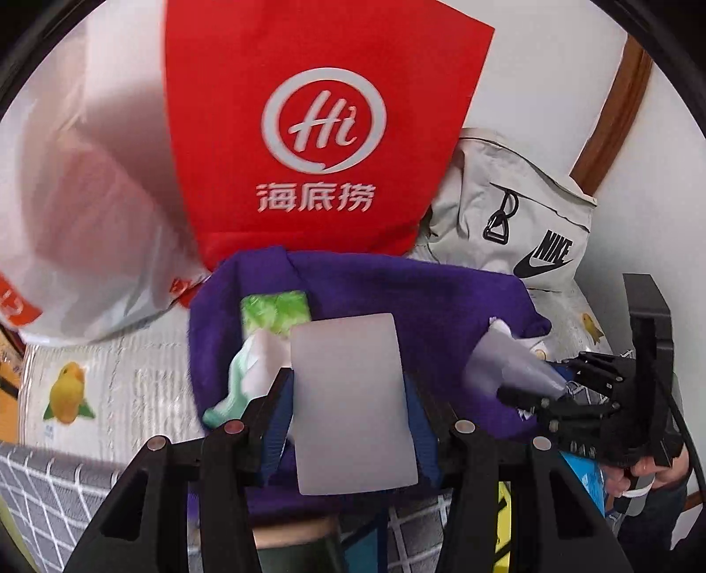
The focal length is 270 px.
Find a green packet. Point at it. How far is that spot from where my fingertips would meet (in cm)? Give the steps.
Where the fingertips would meet: pixel (348, 376), depth: about 13.1 cm
Green packet: pixel (276, 313), depth: about 20.5 cm
Ahead = object depth - fingertip depth = 20.5 - 13.1 = 7.4 cm
Right of the fingertips: about -5.6 cm
Down from the fingertips: about -2.9 cm
Straight-line distance = sqrt(ahead^2 + right^2 + down^2) = sqrt(7.4^2 + (-5.6)^2 + (-2.9)^2) = 9.7 cm
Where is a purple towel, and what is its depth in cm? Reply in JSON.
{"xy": [442, 307], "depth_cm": 28.0}
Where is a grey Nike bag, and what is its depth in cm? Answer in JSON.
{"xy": [501, 215], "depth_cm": 26.1}
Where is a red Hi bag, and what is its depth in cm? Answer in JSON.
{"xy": [317, 118], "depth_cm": 15.1}
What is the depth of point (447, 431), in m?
0.074
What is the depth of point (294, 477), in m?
0.159
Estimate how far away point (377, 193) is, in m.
0.217
